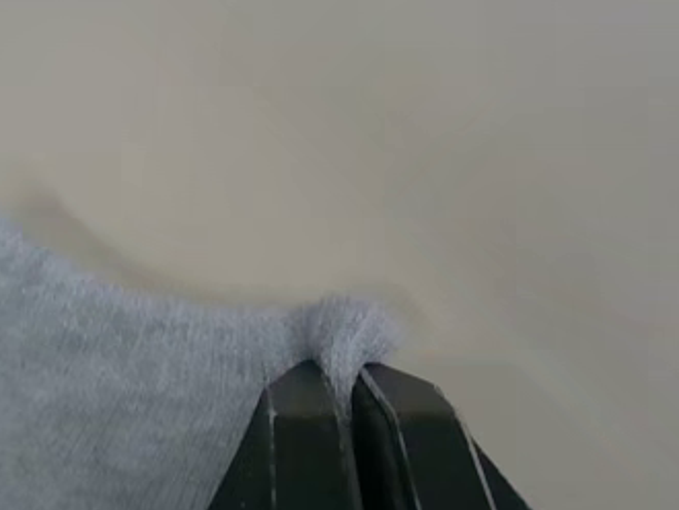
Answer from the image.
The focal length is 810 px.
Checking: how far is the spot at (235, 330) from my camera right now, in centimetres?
Estimated at 9.9 centimetres.
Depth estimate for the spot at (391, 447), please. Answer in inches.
That's 2.9 inches.
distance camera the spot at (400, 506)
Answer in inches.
I'd say 2.6 inches.
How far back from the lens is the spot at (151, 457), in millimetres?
Maybe 89 millimetres.
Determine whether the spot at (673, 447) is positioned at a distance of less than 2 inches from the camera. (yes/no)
no
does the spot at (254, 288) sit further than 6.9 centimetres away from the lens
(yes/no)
yes
